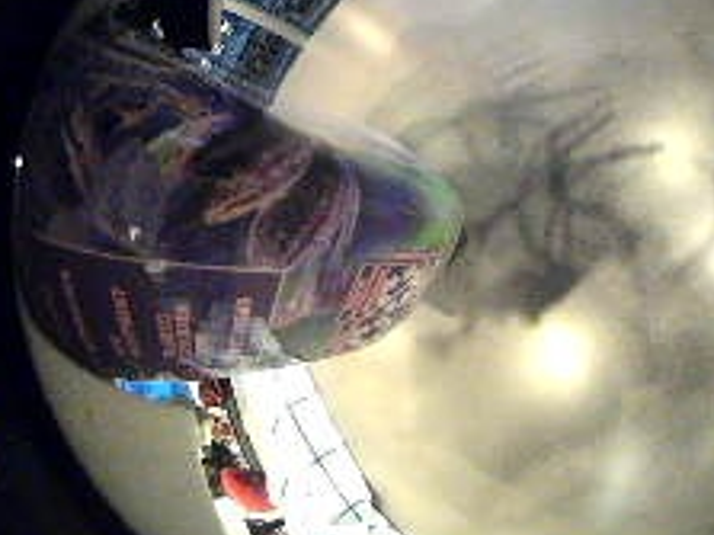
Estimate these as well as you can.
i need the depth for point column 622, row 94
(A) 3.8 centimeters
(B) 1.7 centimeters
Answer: (A) 3.8 centimeters
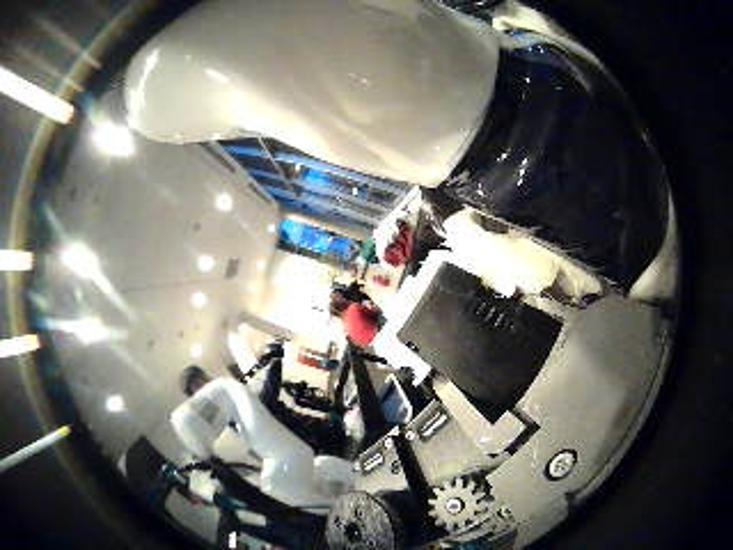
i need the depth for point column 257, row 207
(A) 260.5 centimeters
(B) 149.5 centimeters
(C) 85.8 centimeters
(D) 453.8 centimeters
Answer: (D) 453.8 centimeters
